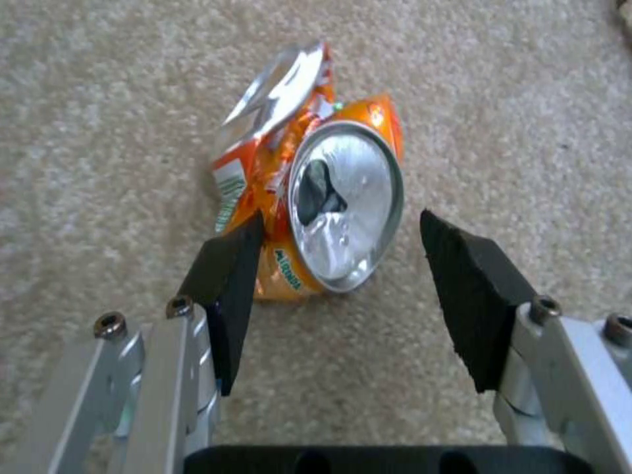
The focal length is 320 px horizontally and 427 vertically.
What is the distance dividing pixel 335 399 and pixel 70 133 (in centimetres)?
17.1

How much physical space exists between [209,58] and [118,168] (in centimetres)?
7.1

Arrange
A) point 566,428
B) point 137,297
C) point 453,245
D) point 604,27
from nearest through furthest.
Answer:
point 566,428, point 453,245, point 137,297, point 604,27

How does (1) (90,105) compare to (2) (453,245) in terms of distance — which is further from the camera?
(1) (90,105)

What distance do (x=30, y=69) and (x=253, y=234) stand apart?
0.171 metres

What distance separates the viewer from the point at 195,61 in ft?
0.622

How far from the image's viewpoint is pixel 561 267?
0.153 m

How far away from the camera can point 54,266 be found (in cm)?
14.6

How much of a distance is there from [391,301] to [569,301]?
0.085 metres

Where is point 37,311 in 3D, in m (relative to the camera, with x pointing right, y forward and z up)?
(-0.124, 0.140, -0.025)

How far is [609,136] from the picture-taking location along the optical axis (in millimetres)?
175

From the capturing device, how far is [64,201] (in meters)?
0.156

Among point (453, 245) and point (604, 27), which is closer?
point (453, 245)

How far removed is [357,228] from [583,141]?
0.473 feet

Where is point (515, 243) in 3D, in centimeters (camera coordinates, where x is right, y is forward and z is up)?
(9.9, 15.7, -0.3)

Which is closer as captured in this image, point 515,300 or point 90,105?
point 515,300

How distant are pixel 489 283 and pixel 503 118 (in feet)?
0.413

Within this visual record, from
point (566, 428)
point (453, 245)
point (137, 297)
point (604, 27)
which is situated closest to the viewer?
point (566, 428)

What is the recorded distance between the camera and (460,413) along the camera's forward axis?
0.134 m

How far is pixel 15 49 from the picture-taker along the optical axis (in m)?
0.185

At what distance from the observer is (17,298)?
0.142 metres

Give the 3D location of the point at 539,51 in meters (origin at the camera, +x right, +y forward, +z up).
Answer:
(0.139, 0.194, 0.086)

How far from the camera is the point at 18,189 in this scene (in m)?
0.157
